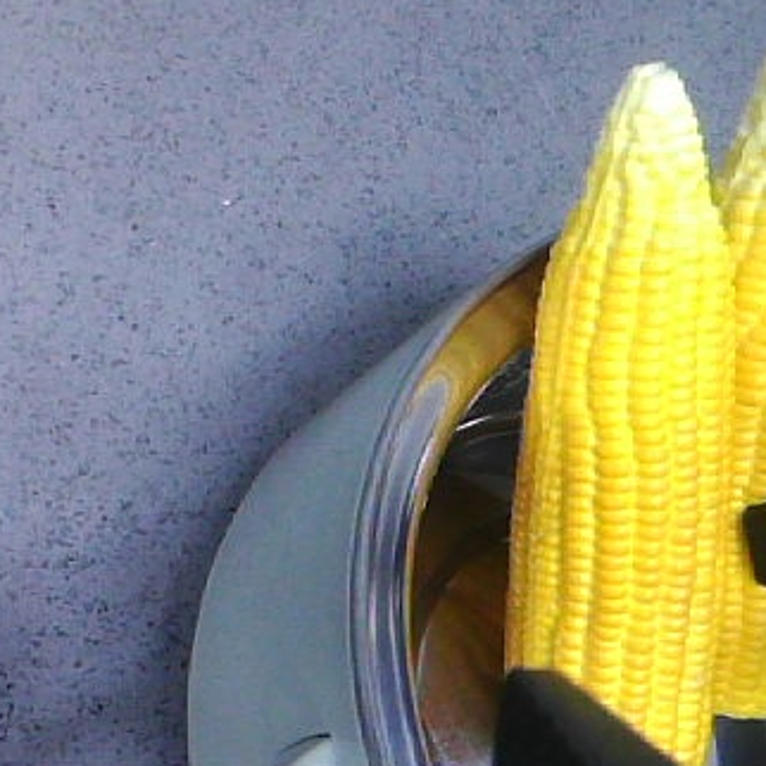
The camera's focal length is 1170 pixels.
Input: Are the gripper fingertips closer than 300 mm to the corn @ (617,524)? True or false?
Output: true
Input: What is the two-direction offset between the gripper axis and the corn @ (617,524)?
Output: right: 94 mm, then down: 39 mm
